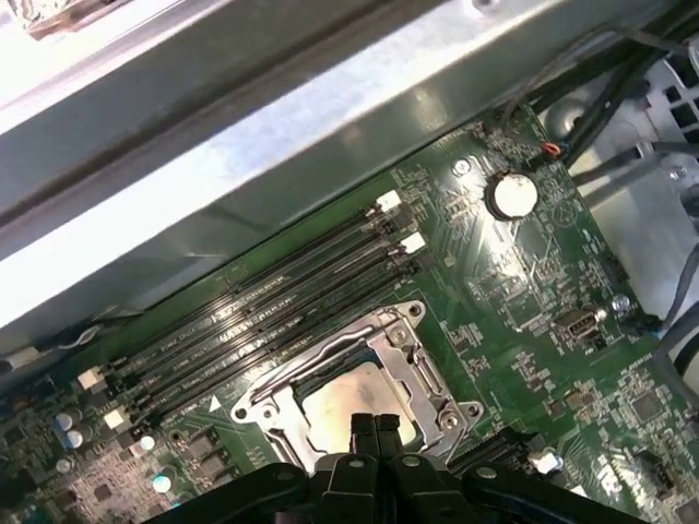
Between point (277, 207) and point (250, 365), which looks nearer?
point (277, 207)

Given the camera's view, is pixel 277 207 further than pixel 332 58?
Yes

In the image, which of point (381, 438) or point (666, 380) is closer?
point (381, 438)

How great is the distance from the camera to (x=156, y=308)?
0.197m

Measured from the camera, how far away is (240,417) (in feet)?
0.661

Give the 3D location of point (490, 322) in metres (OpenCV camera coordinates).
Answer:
(0.068, 0.026, 0.205)

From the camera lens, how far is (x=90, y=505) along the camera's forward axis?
0.200m

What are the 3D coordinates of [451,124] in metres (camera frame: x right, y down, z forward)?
(0.047, -0.063, 0.193)

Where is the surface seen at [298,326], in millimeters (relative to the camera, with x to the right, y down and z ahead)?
(-22, 28, 199)

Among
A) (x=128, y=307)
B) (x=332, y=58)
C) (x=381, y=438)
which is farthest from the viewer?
(x=128, y=307)

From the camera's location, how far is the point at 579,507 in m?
0.092

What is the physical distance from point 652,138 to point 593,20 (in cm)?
10.8

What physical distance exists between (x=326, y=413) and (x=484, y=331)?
3.26 inches

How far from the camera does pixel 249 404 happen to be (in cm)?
19.8

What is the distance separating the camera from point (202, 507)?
0.092m

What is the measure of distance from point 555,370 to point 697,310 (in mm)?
63

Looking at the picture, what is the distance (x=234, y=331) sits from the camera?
0.198 metres

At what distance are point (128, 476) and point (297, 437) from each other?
3.23 inches

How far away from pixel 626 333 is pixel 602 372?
0.073 ft

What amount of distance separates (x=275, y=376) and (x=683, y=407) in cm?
19.9

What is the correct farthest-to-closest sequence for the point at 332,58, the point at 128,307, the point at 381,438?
the point at 128,307 → the point at 381,438 → the point at 332,58

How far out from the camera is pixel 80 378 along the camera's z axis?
18.0 centimetres

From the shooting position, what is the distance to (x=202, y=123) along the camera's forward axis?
0.167 ft
